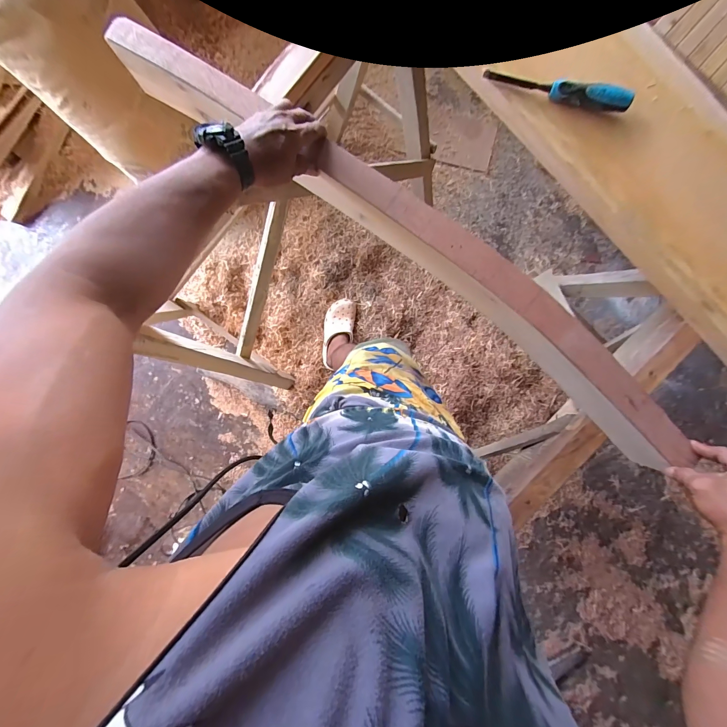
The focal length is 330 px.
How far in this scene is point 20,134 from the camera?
1.328 m

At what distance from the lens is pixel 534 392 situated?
1.441 m

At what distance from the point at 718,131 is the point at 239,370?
116.4 centimetres

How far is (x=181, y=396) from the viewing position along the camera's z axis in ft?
4.858

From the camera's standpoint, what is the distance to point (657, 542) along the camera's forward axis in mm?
1545

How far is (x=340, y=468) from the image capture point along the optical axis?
0.222 metres

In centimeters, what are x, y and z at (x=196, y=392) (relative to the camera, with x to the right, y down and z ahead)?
(-75.9, 13.0, 147.3)

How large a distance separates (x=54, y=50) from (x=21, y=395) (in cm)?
126.5

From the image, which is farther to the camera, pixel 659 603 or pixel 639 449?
pixel 659 603

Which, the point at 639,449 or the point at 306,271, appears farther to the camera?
the point at 306,271

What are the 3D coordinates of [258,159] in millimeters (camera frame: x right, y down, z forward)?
(-130, -252, 402)

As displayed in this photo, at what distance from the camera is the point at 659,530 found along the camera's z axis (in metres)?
1.569

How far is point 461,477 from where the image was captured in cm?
31.2

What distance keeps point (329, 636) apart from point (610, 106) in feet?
2.568

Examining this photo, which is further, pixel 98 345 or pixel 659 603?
pixel 659 603

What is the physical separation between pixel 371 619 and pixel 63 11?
1408mm

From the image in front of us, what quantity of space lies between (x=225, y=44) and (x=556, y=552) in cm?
279.4

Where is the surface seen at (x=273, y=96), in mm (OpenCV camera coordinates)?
(-159, -469, 573)

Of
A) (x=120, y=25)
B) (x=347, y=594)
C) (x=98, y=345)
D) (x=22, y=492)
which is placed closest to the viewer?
(x=22, y=492)

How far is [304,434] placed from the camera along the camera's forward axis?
0.352 m

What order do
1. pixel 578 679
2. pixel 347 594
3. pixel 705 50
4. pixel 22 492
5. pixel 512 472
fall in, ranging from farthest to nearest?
pixel 578 679
pixel 705 50
pixel 512 472
pixel 347 594
pixel 22 492

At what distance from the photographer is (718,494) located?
0.427 m

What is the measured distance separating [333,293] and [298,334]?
9.19 inches
